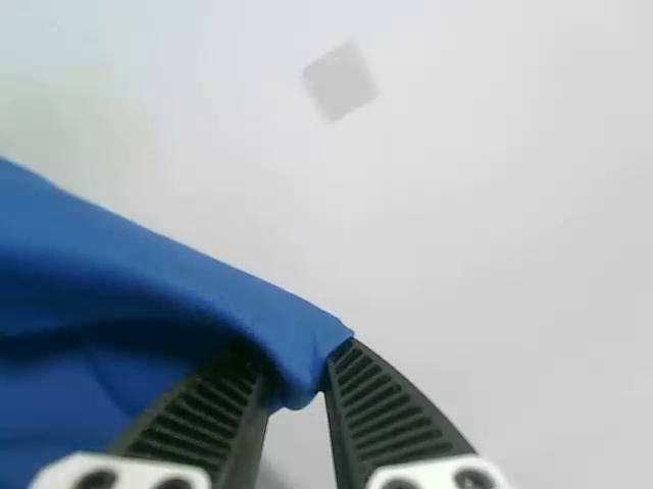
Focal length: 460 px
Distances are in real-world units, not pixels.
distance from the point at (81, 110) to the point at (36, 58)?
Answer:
5.7cm
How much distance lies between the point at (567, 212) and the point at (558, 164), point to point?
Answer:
4.4cm
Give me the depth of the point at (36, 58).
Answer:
42.3cm
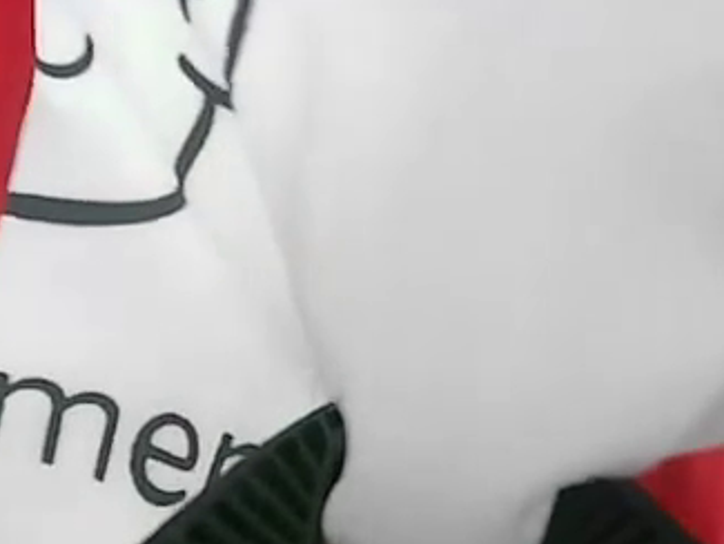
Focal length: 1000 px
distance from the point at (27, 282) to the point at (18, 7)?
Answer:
4.6cm
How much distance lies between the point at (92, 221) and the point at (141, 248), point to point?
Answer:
0.9cm
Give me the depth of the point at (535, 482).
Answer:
11.8cm
